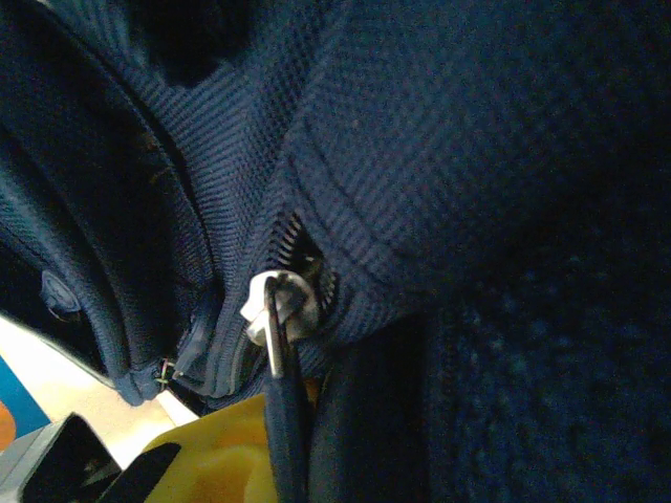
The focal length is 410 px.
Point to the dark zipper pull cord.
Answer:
(283, 415)

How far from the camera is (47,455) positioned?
0.438 feet

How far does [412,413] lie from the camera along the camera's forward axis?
0.074 metres

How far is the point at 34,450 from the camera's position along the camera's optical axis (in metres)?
0.137

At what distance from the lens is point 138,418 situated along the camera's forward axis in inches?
27.15

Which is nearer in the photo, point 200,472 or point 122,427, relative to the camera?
point 200,472

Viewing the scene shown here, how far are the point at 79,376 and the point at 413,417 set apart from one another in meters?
0.749

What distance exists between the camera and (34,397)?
2.039 ft

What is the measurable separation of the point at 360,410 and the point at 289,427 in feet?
0.039

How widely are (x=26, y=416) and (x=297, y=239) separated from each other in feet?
2.398

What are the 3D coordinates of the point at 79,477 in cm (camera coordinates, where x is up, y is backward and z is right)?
(-7.8, -14.0, -8.7)

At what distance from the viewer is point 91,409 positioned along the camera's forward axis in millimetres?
658

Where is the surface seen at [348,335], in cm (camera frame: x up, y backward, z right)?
(-1.8, -8.7, 0.3)

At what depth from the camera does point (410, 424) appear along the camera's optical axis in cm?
7.2

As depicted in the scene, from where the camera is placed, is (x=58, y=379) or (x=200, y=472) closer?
(x=200, y=472)

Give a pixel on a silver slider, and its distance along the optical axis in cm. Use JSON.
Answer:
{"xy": [280, 304], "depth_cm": 9.1}

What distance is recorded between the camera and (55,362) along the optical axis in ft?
2.138

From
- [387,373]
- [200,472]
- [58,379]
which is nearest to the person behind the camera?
[200,472]
